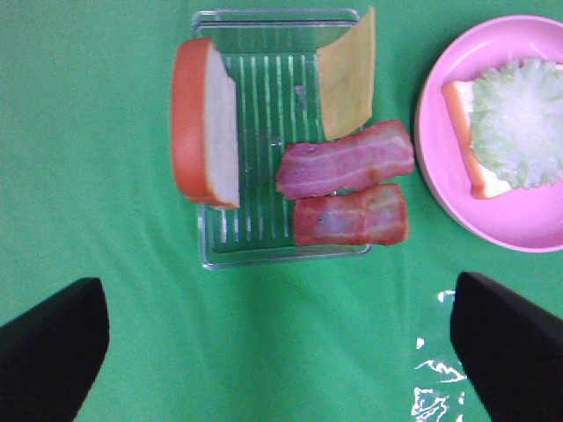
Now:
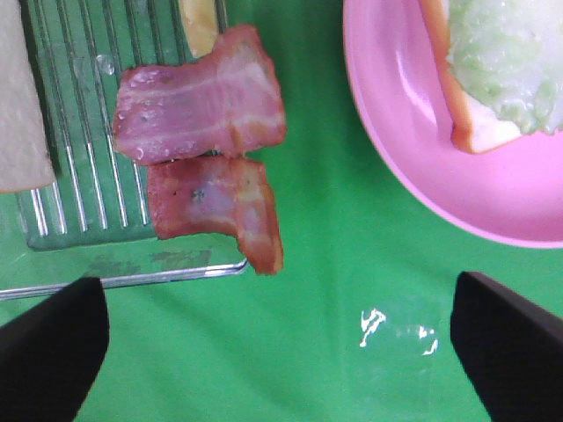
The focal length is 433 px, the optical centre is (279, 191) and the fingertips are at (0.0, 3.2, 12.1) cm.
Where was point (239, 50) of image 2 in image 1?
[386, 131]
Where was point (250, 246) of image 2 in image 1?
[378, 234]
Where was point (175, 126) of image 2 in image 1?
[313, 177]
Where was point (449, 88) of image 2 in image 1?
[470, 163]
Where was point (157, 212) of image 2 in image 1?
[298, 228]
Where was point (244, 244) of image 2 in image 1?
[369, 237]
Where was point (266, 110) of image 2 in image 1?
[402, 157]
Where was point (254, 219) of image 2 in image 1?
[387, 215]
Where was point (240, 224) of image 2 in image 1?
[368, 225]
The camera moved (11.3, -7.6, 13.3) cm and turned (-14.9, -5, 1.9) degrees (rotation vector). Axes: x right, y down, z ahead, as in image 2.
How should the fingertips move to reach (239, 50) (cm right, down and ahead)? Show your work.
In image 1: (386, 131)
Lens distortion: small
Corrected for the turn = (386, 131) rotated by (14.9, 5, -1.9) degrees = (433, 1)
Shift in x = 433 - 239 = 194 px
Pixels from centre = 433 - 279 = 154 px
Depth = (focal length * move right - pixels from centre * move ahead) / shift = (433 * 11.3 - 154 * 13.3) / 194 = (4892.9 - 2048.2) / 194 = 2844.7 / 194 = 14.7 cm
Right of the camera = (x - centre x) * depth / focal length = (239 - 279) * 14.7 / 433 = -1.4 cm
Down from the camera = (y - centre y) * depth / focal length = (50 - 191) * 14.7 / 433 = -4.8 cm
From the fingertips = (right, down, depth) - fingertips = (-1.4, -4.8, 14.7) - (0.0, 3.2, 12.1) = (-1.4, -8.0, 2.6) cm
Is that point where the fingertips would close? no
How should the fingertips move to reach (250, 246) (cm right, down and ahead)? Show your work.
In image 1: (378, 234)
Lens distortion: small
Corrected for the turn = (378, 234) rotated by (14.9, 5, -1.9) degrees = (420, 116)
Shift in x = 420 - 250 = 170 px
Pixels from centre = 420 - 279 = 141 px
Depth = (focal length * move right - pixels from centre * move ahead) / shift = (433 * 11.3 - 141 * 13.3) / 170 = (4892.9 - 1875.3) / 170 = 3017.6 / 170 = 17.8 cm
Right of the camera = (x - centre x) * depth / focal length = (250 - 279) * 17.8 / 433 = -1.2 cm
Down from the camera = (y - centre y) * depth / focal length = (246 - 191) * 17.8 / 433 = 2.3 cm
From the fingertips = (right, down, depth) - fingertips = (-1.2, 2.3, 17.8) - (0.0, 3.2, 12.1) = (-1.2, -0.9, 5.7) cm
Is that point where the fingertips would close? no
